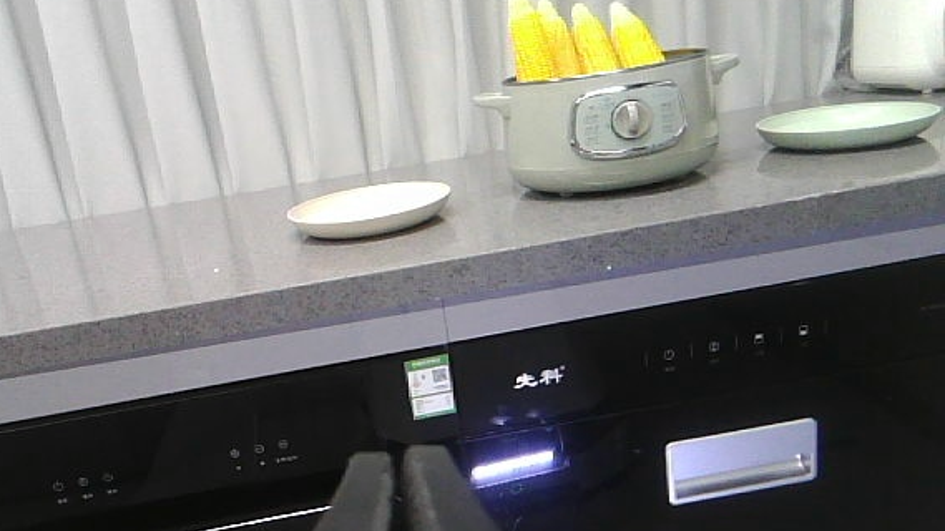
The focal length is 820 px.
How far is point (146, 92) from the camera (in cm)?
133.5
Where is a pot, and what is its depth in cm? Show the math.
Position in the image: (630, 126)
Opposite edges: (605, 74), (624, 186)
Apparent size = √((624 − 605)² + (186 − 74)²) = 114 px
Actual size ≈ 12.2 cm
Distance = focal length × actual size / apparent size = 820 × 12.2 / 114 = 87.8 cm
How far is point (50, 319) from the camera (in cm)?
81.0
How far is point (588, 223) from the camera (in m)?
0.837
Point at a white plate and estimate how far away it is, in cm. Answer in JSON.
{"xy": [367, 201], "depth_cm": 105.7}
